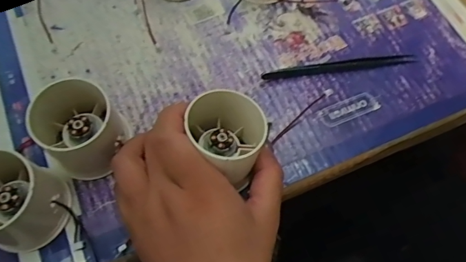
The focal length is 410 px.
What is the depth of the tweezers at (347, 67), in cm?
32.2
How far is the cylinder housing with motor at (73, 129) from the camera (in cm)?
26.9
